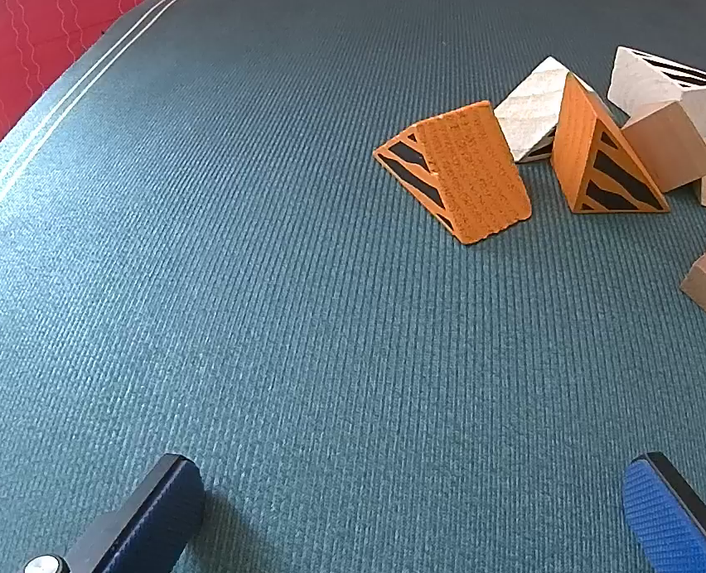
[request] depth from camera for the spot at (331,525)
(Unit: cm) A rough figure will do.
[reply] 11 centimetres
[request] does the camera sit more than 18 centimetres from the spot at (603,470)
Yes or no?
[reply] no
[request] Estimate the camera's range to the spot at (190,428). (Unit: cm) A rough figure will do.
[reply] 13 centimetres
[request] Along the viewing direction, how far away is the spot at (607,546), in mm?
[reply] 94 millimetres
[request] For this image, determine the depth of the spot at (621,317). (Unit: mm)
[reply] 133 millimetres
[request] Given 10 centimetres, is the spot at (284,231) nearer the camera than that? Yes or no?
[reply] no
